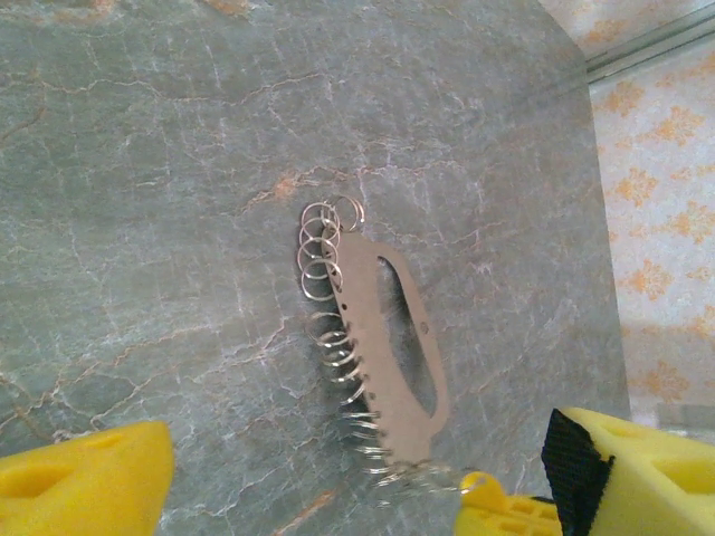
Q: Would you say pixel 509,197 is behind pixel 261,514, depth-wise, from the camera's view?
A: Yep.
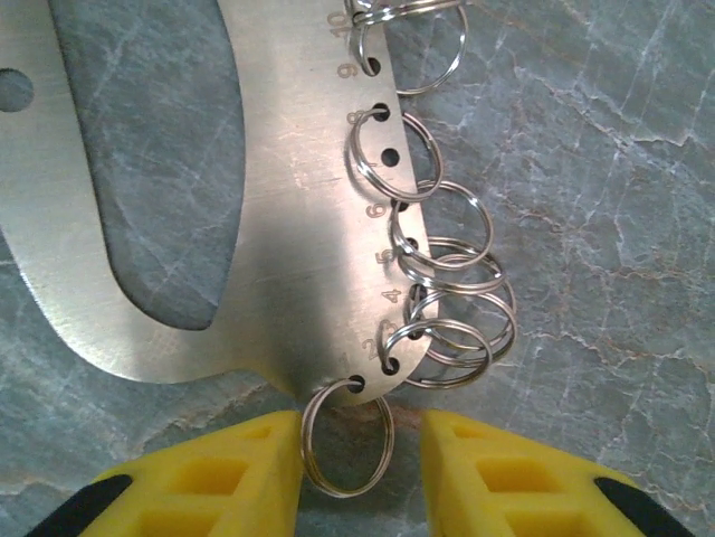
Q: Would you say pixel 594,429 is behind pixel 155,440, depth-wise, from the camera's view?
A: Yep.
